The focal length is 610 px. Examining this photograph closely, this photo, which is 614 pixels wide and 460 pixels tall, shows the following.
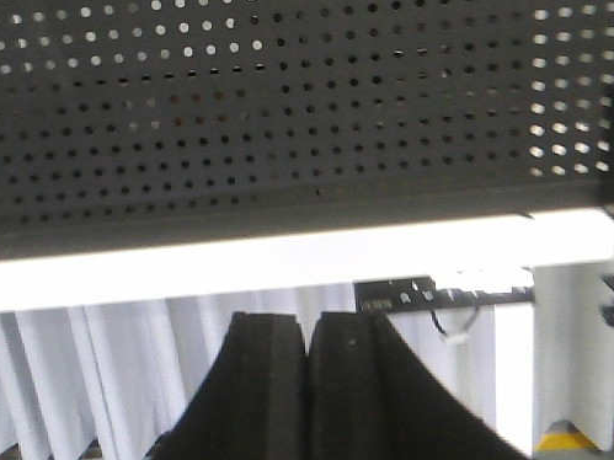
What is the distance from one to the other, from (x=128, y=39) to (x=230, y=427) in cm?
38.8

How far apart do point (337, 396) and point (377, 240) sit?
1.189 ft

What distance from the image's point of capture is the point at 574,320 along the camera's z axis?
1221mm

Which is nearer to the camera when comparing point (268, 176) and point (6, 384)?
point (268, 176)

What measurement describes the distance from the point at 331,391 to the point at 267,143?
0.365 metres

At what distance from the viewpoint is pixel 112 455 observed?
1.390 metres

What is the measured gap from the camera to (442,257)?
0.439 m

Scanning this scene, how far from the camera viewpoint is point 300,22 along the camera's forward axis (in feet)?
1.346

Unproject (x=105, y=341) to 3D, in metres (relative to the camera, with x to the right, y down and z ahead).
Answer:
(-0.415, 0.228, 1.272)

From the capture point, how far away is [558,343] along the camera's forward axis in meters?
1.264

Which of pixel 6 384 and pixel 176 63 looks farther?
pixel 6 384

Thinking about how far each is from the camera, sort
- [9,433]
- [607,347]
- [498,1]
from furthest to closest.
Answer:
[9,433], [607,347], [498,1]

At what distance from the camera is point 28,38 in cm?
41.9

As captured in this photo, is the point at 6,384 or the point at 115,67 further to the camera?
the point at 6,384

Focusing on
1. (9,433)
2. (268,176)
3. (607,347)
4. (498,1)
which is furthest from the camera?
(9,433)

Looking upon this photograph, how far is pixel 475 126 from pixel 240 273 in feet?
0.665

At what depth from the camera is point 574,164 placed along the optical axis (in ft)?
1.464

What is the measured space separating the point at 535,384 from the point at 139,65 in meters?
1.139

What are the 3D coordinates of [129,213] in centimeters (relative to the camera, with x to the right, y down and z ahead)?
(-13.5, -1.3, 46.6)

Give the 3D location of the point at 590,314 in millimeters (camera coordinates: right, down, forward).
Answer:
(553, 164, 1209)

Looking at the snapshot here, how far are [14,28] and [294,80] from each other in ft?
0.645

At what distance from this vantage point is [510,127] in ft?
1.436

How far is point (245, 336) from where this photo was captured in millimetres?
106
